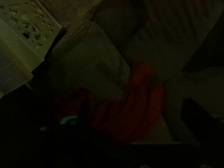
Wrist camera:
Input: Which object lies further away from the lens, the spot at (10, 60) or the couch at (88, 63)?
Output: The couch at (88, 63)
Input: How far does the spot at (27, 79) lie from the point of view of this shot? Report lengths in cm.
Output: 53.4 centimetres
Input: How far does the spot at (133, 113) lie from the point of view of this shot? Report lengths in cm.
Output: 76.0 centimetres
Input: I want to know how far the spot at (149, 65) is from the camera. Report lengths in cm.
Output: 90.0 centimetres
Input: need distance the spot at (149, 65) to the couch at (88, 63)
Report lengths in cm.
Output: 36.3 centimetres
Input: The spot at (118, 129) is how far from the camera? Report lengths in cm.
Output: 72.0 centimetres
